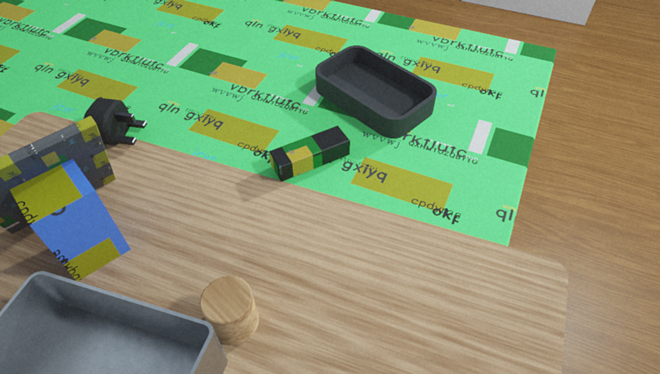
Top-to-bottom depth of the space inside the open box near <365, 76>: 2 cm
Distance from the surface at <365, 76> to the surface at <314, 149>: 13 cm
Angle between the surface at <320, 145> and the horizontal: 0 degrees
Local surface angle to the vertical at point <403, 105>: 90 degrees
